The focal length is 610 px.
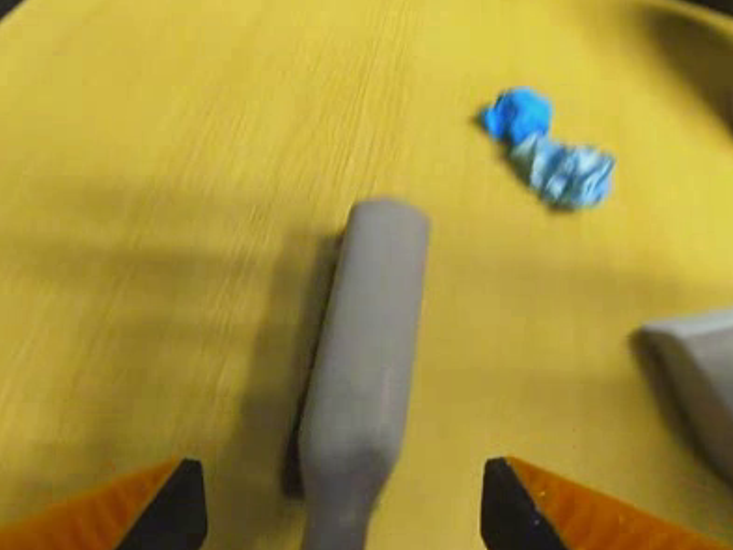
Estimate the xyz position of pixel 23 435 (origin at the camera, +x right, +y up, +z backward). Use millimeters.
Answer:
(-139, -80, -210)

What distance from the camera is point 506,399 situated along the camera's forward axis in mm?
257

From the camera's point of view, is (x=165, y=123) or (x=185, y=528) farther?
(x=165, y=123)

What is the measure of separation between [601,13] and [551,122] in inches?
8.38

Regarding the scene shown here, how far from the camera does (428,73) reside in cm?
37.6

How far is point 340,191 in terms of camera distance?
0.31m

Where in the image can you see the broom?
(351,394)

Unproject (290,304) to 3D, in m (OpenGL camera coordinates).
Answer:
(-0.034, -0.016, -0.267)

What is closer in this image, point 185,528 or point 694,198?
point 185,528

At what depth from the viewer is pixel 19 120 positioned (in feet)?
0.98

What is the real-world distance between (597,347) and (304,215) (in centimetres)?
16.5

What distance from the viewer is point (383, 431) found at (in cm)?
18.6

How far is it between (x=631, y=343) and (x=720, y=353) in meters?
0.05

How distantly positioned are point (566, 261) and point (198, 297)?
18.7cm

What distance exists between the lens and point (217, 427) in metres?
0.23

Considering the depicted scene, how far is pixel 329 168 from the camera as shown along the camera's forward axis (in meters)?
0.32

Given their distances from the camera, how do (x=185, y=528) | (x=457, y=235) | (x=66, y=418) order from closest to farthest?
1. (x=185, y=528)
2. (x=66, y=418)
3. (x=457, y=235)

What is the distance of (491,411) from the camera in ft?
0.83
